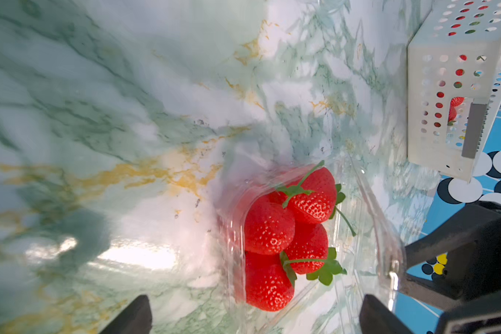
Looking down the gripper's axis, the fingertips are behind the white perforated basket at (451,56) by 21.8 cm.
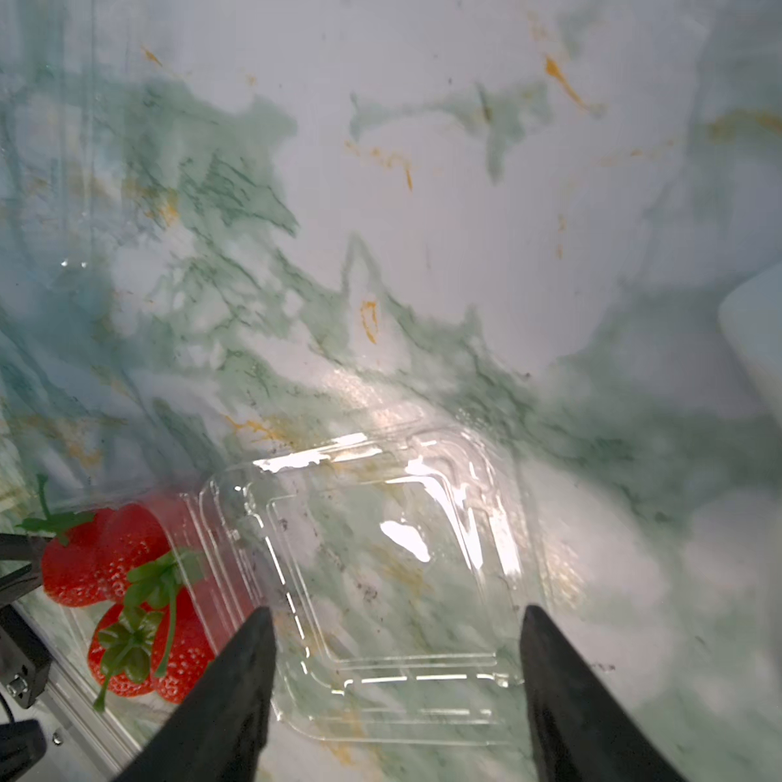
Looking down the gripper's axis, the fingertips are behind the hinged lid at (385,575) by 4.4 cm.
